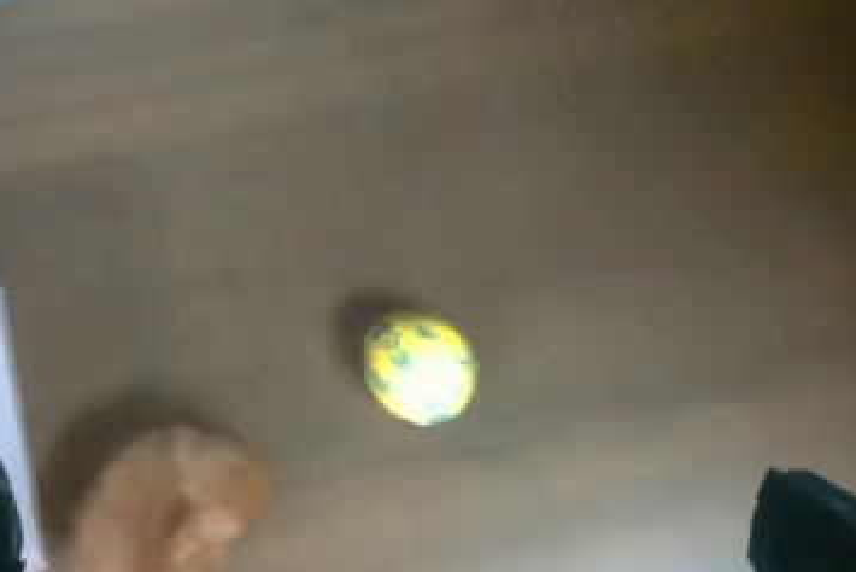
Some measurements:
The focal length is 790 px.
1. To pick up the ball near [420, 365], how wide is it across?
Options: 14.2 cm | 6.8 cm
6.8 cm
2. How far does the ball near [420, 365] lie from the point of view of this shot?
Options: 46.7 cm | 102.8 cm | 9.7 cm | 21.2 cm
46.7 cm
